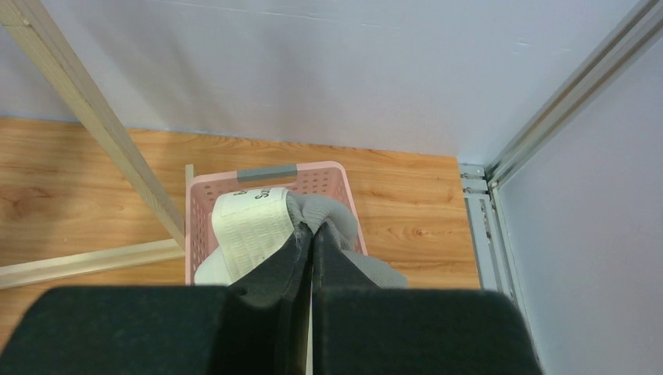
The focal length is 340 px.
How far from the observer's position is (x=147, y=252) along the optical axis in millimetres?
423

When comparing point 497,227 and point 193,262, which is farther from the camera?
point 497,227

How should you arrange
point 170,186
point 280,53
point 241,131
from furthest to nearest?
point 241,131
point 170,186
point 280,53

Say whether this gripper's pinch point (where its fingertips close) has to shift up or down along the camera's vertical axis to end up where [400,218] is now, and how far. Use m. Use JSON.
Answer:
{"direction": "down", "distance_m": 0.032}

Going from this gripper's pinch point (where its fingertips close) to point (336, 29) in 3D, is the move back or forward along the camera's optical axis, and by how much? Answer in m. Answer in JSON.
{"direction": "forward", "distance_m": 0.245}

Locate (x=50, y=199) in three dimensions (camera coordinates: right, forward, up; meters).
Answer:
(-0.408, 0.488, -0.020)

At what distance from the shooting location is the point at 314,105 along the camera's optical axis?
50.3 cm

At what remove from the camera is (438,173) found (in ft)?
1.89

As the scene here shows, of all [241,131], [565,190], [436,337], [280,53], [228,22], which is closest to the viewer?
[436,337]

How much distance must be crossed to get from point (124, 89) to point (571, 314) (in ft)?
2.28

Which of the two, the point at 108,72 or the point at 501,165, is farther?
the point at 501,165

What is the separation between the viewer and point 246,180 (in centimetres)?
45.0

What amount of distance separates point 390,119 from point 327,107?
0.333ft

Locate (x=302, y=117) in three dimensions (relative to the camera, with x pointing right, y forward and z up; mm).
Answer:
(-41, 527, 107)

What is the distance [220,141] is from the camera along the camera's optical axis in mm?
569

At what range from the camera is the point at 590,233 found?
416 millimetres

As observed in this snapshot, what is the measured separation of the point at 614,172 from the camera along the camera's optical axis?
39.1cm

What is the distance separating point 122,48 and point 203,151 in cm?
18.4

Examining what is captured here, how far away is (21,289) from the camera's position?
0.42m

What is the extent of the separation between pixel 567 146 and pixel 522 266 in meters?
0.20

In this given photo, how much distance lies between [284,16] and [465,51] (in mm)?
223

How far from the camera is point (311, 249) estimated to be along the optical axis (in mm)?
111

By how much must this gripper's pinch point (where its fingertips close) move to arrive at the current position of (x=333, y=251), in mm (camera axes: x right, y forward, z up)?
(7, -44, -1)

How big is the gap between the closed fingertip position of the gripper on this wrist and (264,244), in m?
0.02

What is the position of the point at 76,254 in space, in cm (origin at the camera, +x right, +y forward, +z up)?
(-34.3, 45.3, -9.3)

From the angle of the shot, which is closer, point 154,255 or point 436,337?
point 436,337

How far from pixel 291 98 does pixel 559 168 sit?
15.68 inches
